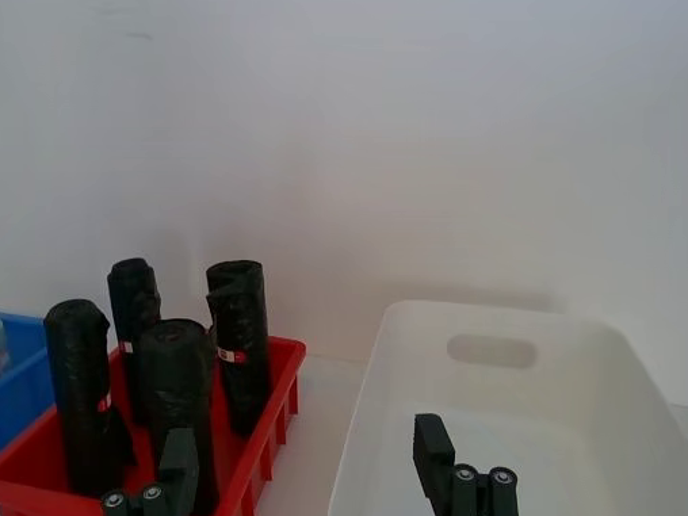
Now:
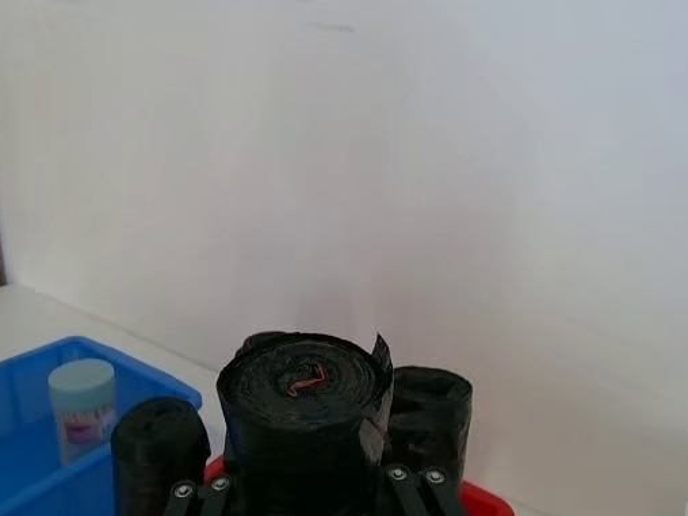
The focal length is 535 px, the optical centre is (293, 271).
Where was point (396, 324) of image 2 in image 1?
[217, 251]
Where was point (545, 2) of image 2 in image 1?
[276, 20]
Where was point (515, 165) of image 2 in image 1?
[276, 128]
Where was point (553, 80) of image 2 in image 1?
[290, 71]
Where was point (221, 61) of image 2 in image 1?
[44, 63]
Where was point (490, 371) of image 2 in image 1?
[285, 271]
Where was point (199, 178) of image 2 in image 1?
[39, 161]
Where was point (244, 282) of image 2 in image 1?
[93, 242]
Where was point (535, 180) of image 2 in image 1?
[290, 137]
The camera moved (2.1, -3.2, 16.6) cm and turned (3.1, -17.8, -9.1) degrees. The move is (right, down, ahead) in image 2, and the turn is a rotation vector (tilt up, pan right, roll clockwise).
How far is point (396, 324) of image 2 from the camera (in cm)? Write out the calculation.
Match in image 1: (217, 251)
Lens distortion: small
Without the rotation = (217, 251) rotated by (-3.1, 17.8, 9.1) degrees = (386, 282)
Parallax in y = 282 - 324 = -42 px
Pixels from centre = 282 - 271 = 11 px
Depth = (focal length * move down - pixels from centre * move ahead) / parallax = (535 * (-3.2) - 11 * 16.6) / (-42) = (-1712 - 182.6) / (-42) = -1894.6 / (-42) = 45.1 cm
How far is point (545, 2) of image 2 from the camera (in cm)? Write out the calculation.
Match in image 1: (276, 20)
Lens distortion: small
Without the rotation = (276, 20) rotated by (-3.1, 17.8, 9.1) degrees = (484, 57)
Parallax in x = 484 - 545 = -61 px
Pixels from centre = 484 - 293 = 191 px
Depth = (focal length * move right - pixels from centre * move ahead) / parallax = (535 * 2.1 - 191 * 16.6) / (-61) = (1123.5 - 3170.6) / (-61) = -2047.1 / (-61) = 33.6 cm
